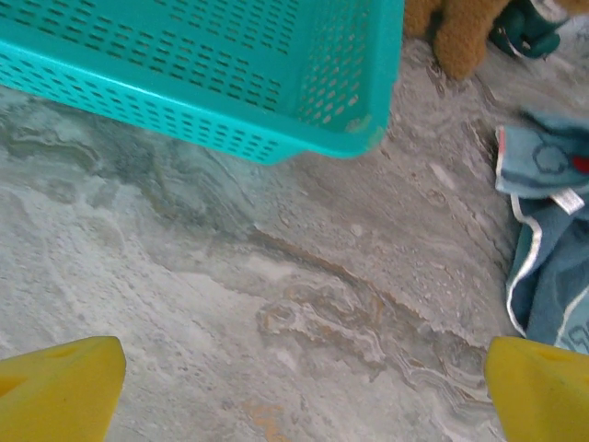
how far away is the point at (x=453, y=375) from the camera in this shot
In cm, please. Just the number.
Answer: 29.1
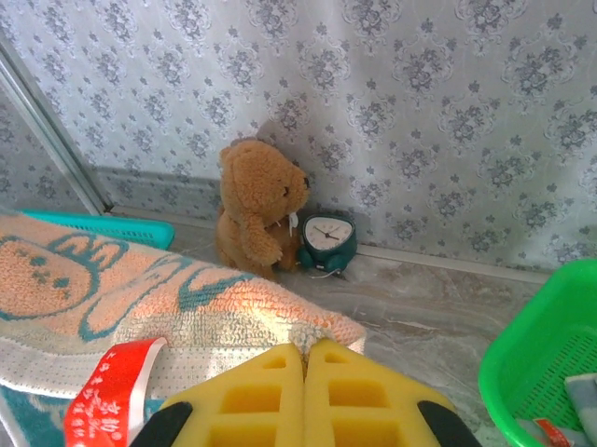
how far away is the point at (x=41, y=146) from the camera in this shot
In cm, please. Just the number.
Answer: 69.0
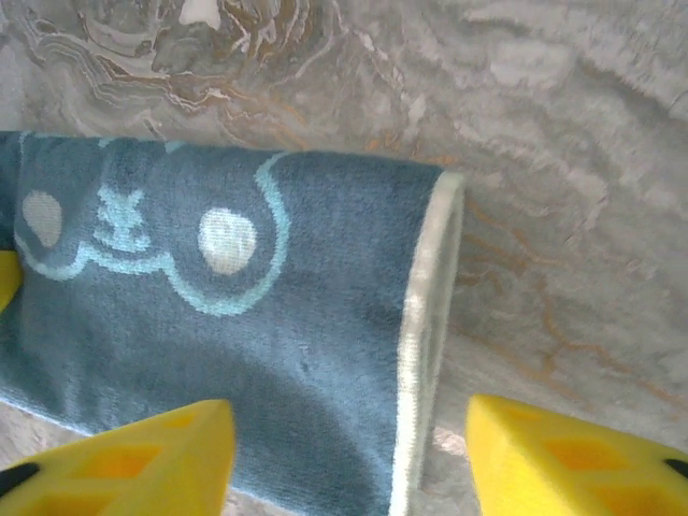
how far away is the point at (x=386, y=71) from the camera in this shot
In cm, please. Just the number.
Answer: 14.9
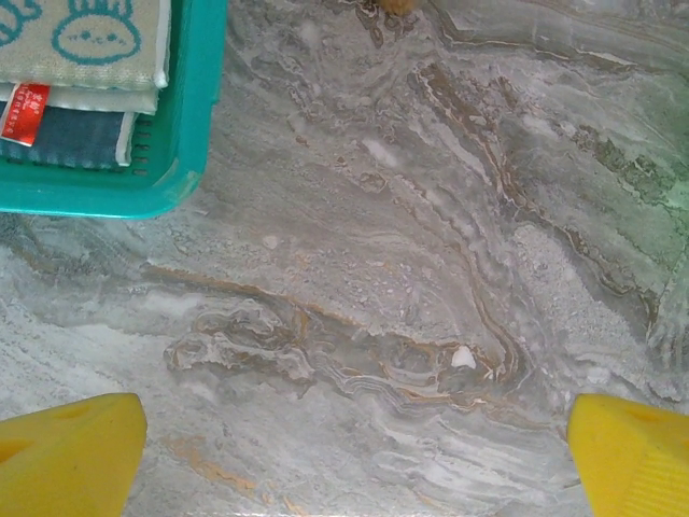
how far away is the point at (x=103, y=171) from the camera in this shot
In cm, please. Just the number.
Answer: 28.6
